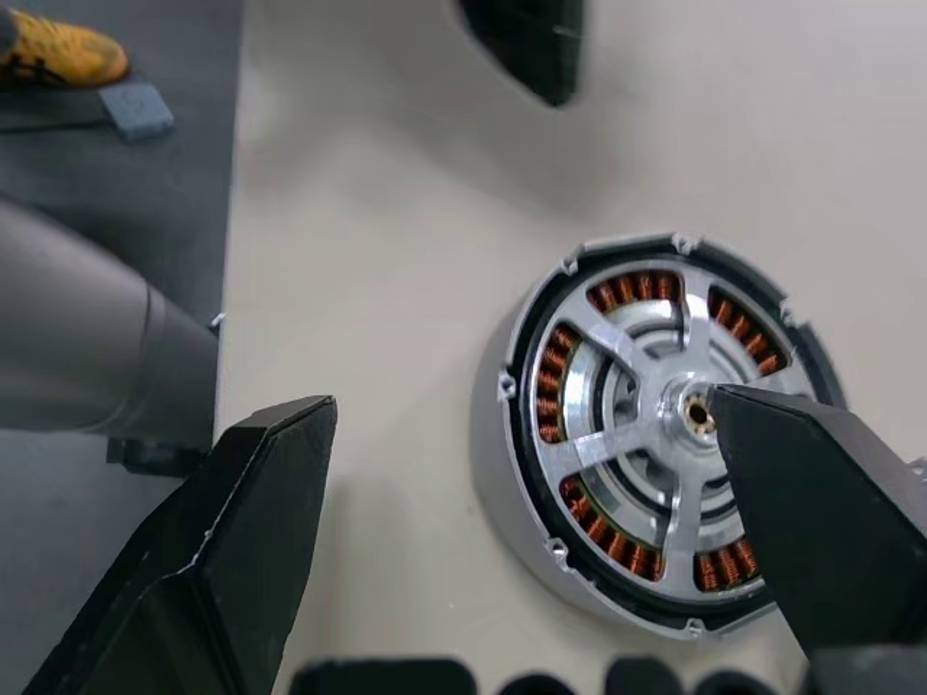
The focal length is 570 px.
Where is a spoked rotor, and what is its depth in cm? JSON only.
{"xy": [669, 419], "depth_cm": 12.8}
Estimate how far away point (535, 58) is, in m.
0.13
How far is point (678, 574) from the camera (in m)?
0.12
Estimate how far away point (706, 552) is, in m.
0.13
